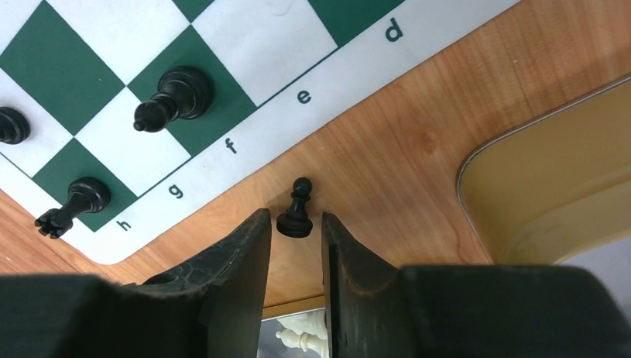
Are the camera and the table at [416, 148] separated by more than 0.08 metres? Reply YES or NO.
YES

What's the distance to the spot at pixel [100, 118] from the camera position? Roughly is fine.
~0.13 metres

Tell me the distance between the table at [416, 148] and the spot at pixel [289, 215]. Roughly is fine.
~0.06 metres

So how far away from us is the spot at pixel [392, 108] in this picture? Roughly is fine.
~0.12 metres

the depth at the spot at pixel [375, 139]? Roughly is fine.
~0.13 metres

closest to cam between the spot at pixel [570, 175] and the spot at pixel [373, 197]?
the spot at pixel [570, 175]

